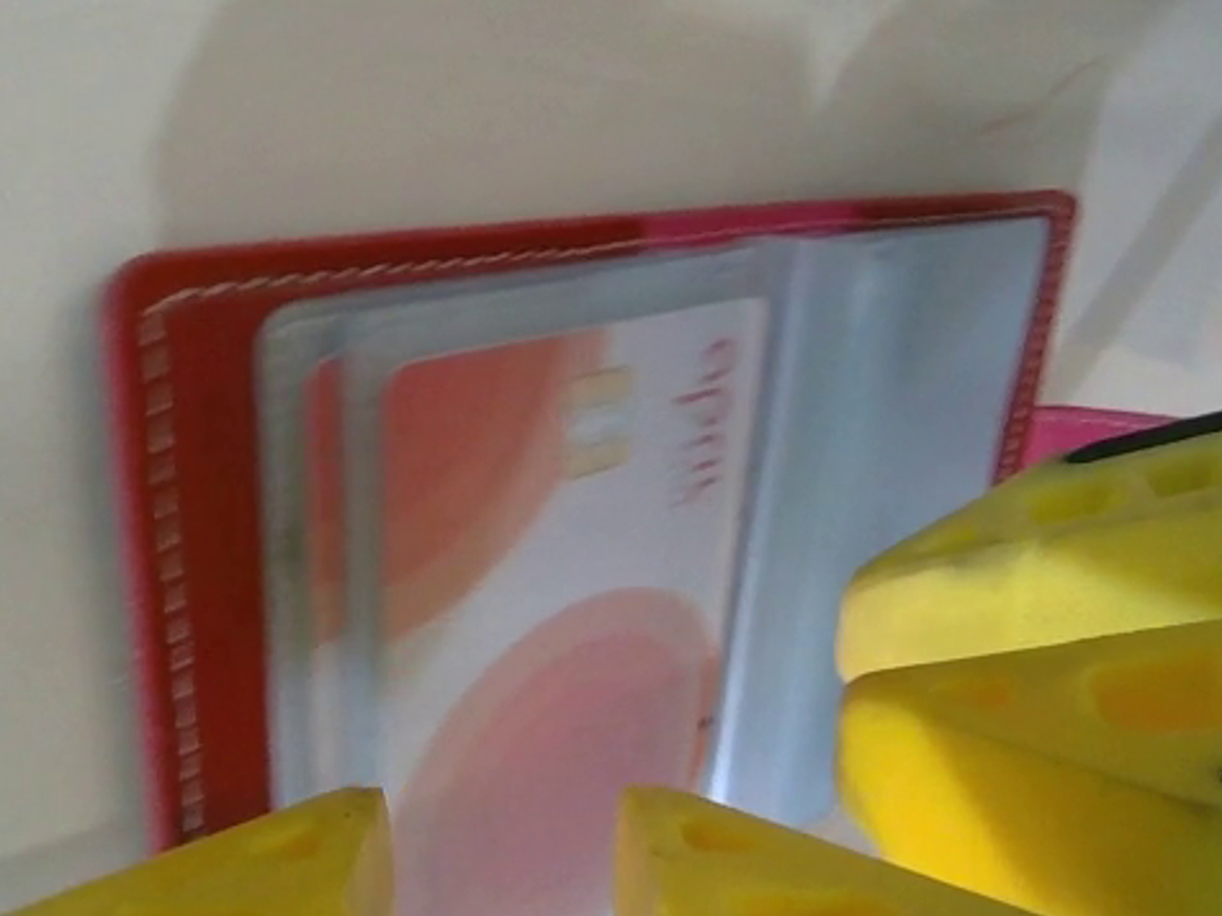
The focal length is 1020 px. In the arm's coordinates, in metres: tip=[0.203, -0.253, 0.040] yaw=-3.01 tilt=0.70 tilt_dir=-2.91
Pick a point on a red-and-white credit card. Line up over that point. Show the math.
Red-and-white credit card: pixel (564, 595)
Spot straight below the gripper: (397, 749)
Error right in the picture ≈ 0.023 m
Error up in the picture ≈ 0.011 m
Picture right, in the arm's axes = (cos(yaw), sin(yaw)) = (cos(-3.01), sin(-3.01)) = (-0.991, -0.131)
Picture up, in the arm's axes = (-sin(yaw), cos(yaw)) = (0.131, -0.991)
Move = error right · picture right + error up · picture up = 0.023 · (-0.991, -0.131) + 0.011 · (0.131, -0.991) = (-0.021, -0.014) m
Target = tip + move = (0.203, -0.253) + (-0.021, -0.014) = (0.182, -0.267) m
Length of the move = √((-0.021)² + (-0.014)²) = 0.025 m
Lined up before the move (within 0.02 m)? 0.025 ≥ 0.02, so no
